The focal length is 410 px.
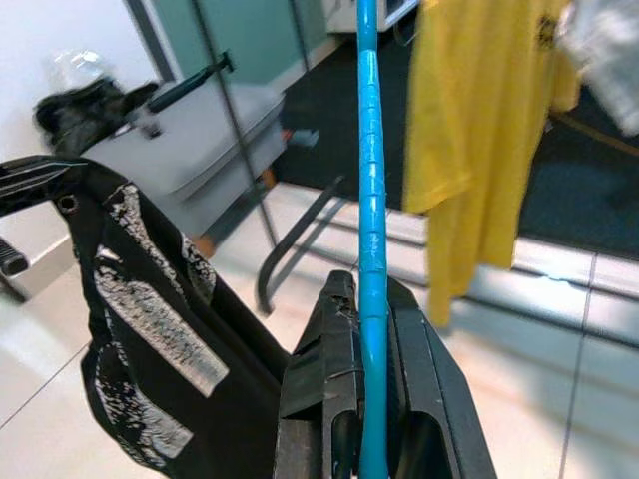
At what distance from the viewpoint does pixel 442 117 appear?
525 mm

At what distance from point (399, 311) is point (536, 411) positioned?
32.18 inches

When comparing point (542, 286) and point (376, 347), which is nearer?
point (376, 347)

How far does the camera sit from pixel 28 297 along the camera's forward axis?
3.683ft

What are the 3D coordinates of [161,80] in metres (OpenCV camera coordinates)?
(-0.565, -0.543, 1.409)

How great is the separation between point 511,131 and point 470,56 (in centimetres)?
12.8

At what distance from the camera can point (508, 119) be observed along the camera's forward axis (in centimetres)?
56.2

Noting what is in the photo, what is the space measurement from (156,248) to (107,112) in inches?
37.04

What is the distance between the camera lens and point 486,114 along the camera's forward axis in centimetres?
55.4

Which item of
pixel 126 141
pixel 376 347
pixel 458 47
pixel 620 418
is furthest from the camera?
pixel 126 141

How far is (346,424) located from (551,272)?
39.36 inches

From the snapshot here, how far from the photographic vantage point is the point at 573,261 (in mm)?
921

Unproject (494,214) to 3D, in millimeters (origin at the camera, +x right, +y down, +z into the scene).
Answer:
(292, -34, 674)

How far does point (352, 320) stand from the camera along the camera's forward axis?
77 millimetres

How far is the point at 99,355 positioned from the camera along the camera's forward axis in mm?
348

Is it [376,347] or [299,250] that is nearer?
[376,347]

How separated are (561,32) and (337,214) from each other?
750 millimetres

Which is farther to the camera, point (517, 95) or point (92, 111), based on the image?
point (92, 111)

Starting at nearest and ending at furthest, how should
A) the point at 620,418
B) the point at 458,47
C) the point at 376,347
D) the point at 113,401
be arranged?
1. the point at 376,347
2. the point at 113,401
3. the point at 458,47
4. the point at 620,418

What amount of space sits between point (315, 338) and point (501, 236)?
707mm

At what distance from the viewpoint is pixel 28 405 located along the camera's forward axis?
912 mm

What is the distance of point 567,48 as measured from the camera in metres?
0.48

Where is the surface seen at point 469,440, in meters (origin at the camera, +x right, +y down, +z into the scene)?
(0.023, 0.032, 0.061)
